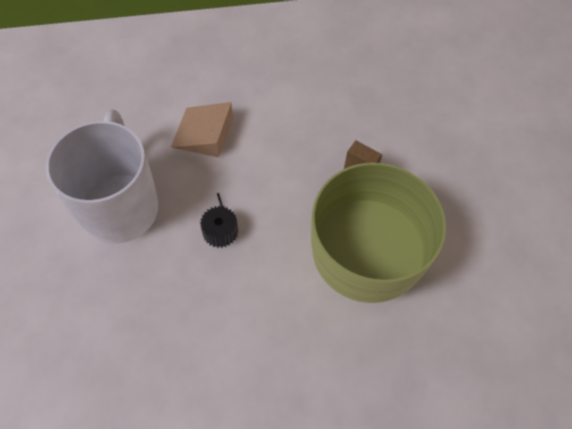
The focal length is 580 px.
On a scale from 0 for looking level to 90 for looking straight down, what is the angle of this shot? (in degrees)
62
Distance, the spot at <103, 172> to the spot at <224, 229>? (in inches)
6
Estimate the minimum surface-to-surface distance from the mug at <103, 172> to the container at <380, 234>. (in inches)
6
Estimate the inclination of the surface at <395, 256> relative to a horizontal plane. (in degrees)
0
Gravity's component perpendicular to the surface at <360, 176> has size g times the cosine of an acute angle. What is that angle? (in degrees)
88
